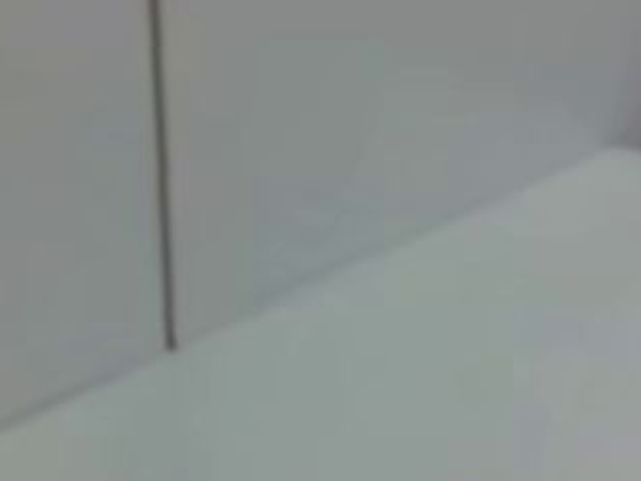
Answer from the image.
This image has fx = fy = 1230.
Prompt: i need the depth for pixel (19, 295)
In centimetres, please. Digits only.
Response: 55.6

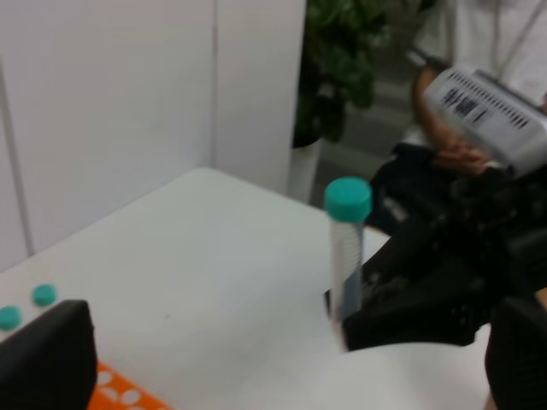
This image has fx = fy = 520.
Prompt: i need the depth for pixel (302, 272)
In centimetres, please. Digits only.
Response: 72.7

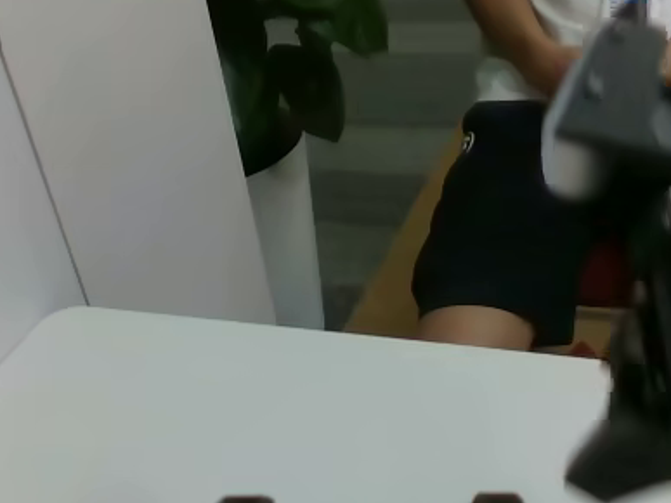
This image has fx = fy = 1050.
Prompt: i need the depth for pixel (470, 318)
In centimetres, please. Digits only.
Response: 112.2

